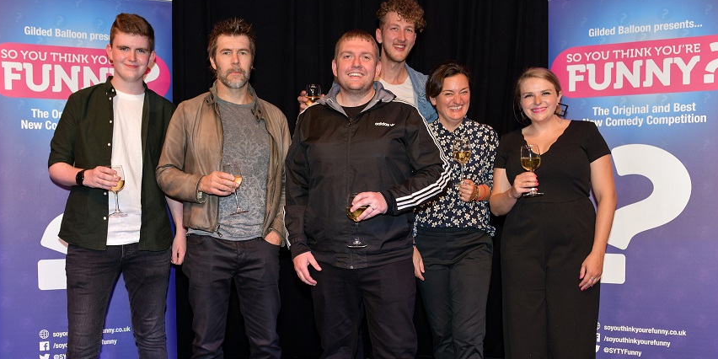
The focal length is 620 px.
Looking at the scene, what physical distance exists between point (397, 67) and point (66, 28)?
2.15 meters

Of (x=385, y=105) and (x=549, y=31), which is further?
(x=549, y=31)

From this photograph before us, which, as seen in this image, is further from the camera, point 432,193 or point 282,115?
point 282,115

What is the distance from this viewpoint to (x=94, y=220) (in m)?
3.13

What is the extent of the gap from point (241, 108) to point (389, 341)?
143cm

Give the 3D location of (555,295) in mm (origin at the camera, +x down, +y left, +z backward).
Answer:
(575, -977, -3090)

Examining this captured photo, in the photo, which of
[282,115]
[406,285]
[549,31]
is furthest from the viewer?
[549,31]

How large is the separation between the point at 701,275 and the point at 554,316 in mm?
1370

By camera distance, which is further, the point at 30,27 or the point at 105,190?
the point at 30,27

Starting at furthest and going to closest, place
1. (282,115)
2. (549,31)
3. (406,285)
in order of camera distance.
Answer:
(549,31)
(282,115)
(406,285)

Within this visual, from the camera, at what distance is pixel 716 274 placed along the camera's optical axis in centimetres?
382

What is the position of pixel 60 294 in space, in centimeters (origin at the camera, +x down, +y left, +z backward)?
(74, 193, -402)

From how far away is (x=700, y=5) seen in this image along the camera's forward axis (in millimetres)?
3840

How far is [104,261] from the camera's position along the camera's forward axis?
315cm

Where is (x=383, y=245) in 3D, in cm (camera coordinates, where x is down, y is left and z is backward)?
(30, -11, -285)

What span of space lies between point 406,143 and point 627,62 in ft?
6.20

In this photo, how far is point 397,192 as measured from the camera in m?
2.78

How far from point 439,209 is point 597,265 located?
84 cm

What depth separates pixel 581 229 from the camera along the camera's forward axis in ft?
10.1

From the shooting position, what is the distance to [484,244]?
3.40 meters

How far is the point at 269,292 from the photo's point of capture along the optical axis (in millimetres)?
3215

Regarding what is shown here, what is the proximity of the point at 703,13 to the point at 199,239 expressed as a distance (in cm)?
329

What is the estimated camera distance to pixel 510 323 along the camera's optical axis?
3212 millimetres
